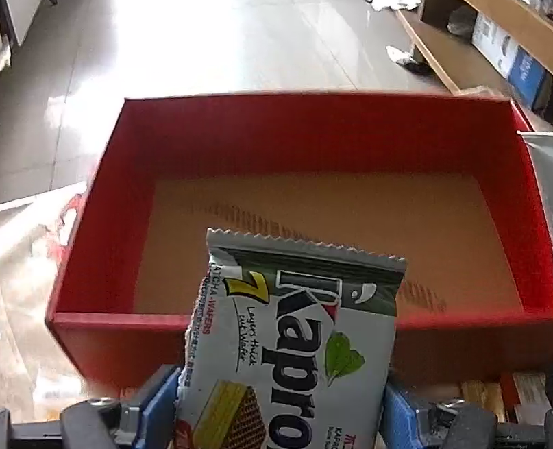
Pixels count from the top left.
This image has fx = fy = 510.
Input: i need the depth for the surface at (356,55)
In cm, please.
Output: Approx. 107.5 cm.
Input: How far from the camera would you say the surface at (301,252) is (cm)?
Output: Approx. 13.3 cm.
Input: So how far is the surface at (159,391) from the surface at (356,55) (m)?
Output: Approx. 1.063 m.
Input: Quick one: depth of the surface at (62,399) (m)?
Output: Approx. 0.248 m.
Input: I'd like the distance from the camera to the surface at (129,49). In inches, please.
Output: Approx. 43.8 in.
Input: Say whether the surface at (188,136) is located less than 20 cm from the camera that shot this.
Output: No.
